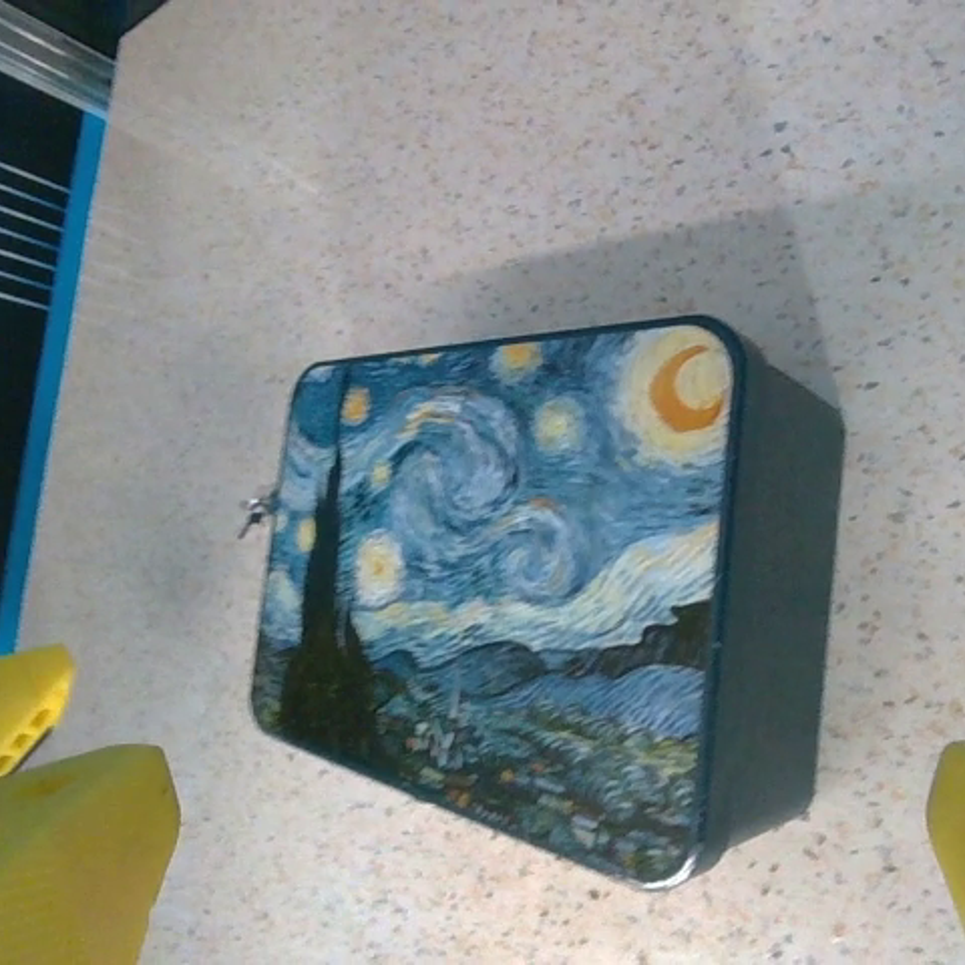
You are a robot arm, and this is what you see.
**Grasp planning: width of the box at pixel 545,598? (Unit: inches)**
5.0in.

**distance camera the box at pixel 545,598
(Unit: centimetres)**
19.7cm.

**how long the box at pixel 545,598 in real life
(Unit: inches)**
7.2in.

